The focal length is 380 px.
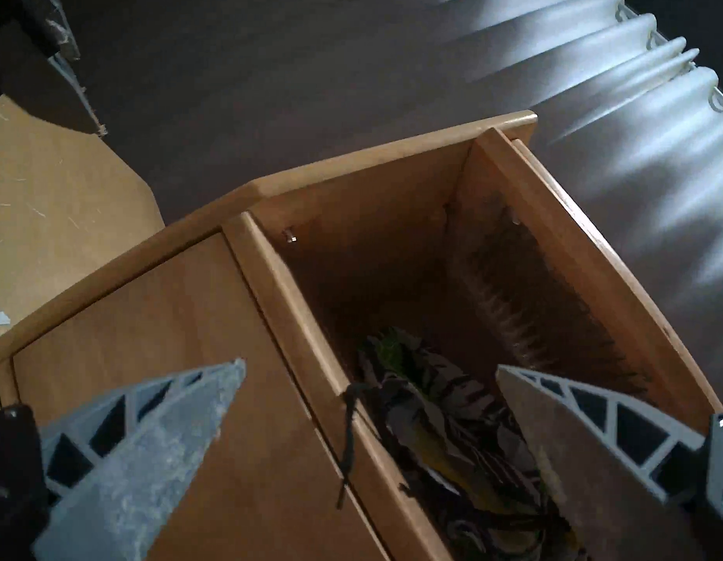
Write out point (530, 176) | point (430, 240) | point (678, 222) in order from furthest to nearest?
point (678, 222) > point (430, 240) > point (530, 176)

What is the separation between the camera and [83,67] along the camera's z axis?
4.884ft

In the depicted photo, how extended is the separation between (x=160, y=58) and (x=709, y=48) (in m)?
4.133

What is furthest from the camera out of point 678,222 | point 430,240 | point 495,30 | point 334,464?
point 495,30

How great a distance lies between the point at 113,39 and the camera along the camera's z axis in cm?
152.8

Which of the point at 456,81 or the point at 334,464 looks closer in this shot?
the point at 334,464

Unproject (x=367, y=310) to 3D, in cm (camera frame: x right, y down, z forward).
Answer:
(0.6, 3.7, 46.0)

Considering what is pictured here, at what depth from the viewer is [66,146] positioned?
398 millimetres

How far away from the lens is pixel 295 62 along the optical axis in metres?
1.329

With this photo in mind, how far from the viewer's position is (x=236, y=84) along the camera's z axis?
1.300m

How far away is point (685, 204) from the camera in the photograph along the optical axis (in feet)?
3.710

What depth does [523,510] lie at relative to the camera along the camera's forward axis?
26.6 centimetres

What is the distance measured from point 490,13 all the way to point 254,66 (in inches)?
38.47

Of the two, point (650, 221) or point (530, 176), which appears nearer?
point (530, 176)

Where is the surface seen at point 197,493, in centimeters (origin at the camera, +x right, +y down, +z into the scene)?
(-6.9, 9.1, 15.4)

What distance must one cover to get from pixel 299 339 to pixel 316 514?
71 mm

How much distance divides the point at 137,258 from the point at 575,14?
1.942 meters

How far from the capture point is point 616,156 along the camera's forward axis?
118.7cm

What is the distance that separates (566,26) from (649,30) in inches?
16.67

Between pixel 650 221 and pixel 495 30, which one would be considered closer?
pixel 650 221

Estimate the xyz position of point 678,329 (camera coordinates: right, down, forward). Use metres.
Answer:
(0.947, 0.156, 1.009)

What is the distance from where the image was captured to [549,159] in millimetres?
1184

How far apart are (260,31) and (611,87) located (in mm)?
1407
